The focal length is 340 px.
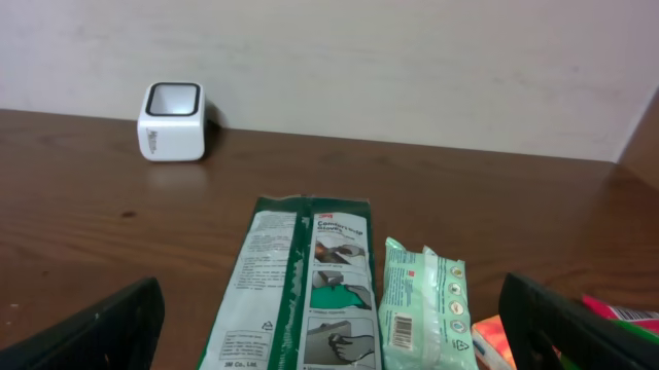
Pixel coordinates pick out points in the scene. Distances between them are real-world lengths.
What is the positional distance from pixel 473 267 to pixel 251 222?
24.4 cm

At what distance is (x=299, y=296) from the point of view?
0.28 m

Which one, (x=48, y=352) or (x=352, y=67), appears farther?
(x=352, y=67)

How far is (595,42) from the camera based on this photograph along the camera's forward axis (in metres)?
0.53

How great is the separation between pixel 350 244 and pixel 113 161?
37.2 cm

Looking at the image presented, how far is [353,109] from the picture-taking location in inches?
23.31

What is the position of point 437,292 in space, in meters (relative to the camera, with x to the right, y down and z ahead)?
(0.098, 0.097, 0.295)

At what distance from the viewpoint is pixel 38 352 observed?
0.201ft

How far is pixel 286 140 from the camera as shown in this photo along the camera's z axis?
0.59 metres

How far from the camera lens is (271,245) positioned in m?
0.33

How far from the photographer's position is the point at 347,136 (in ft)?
2.03

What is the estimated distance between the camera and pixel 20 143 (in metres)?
0.50

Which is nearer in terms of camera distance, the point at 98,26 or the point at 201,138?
the point at 201,138

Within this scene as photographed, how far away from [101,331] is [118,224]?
0.34 meters

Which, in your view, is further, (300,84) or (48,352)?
(300,84)

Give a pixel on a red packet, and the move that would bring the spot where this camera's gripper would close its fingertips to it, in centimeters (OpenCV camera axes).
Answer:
(618,311), offset (25.2, 7.6, 19.1)

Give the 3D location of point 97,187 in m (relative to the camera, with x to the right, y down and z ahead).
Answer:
(-0.292, 0.005, 0.422)

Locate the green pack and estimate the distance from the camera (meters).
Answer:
[299,298], 0.279 meters

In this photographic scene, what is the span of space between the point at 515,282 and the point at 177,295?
0.28m
